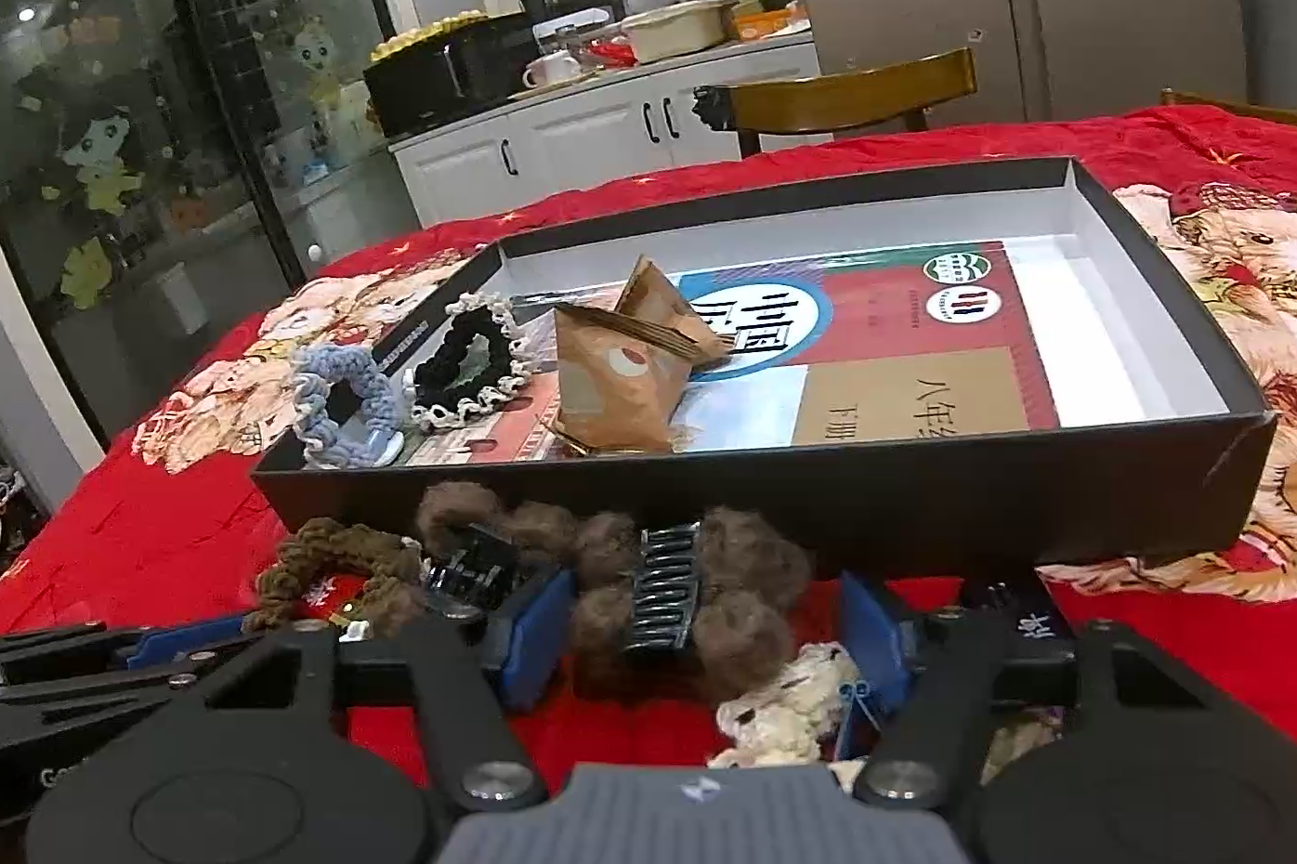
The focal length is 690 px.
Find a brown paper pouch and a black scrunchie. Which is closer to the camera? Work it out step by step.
Brown paper pouch: at (620, 371), depth: about 21.8 cm
Black scrunchie: at (444, 383), depth: about 30.9 cm
Depths: 21.8 < 30.9
Closer: brown paper pouch
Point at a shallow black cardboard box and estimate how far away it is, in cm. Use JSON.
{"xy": [1167, 488], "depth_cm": 13.3}
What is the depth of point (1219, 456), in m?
0.125
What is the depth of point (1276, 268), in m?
0.233
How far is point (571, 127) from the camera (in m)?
1.796
